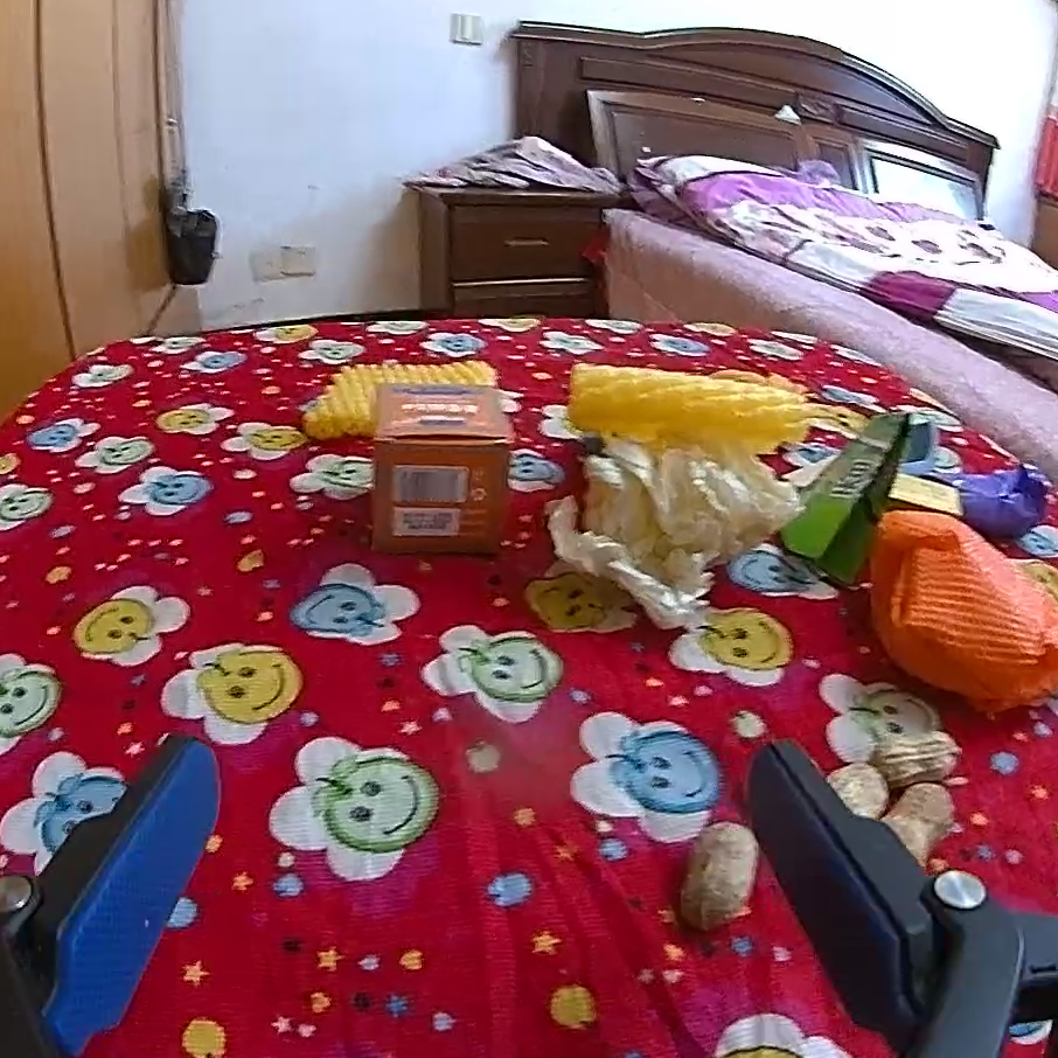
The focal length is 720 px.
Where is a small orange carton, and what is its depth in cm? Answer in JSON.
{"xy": [439, 445], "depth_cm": 21.8}
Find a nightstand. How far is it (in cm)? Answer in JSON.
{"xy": [498, 250], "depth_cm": 163.0}
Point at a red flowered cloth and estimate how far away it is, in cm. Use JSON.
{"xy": [426, 1025], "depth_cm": 11.3}
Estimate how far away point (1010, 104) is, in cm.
202.8
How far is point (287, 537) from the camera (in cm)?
24.9
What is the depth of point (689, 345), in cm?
44.5
